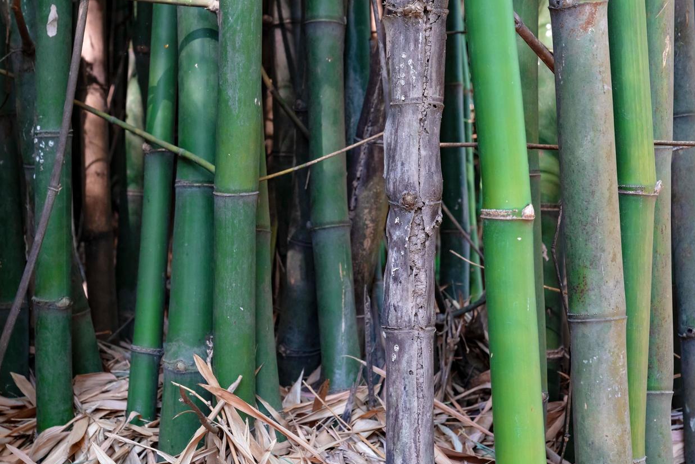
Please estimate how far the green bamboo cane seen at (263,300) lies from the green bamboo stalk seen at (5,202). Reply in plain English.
I get 0.68 m.
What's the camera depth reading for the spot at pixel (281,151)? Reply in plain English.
About 2.53 m.
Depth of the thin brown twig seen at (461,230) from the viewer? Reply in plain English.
Roughly 2.20 m.
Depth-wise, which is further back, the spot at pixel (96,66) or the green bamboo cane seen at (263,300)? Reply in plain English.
The spot at pixel (96,66) is more distant.
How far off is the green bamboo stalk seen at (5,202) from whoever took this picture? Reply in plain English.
The green bamboo stalk seen at (5,202) sits about 2.46 m away.
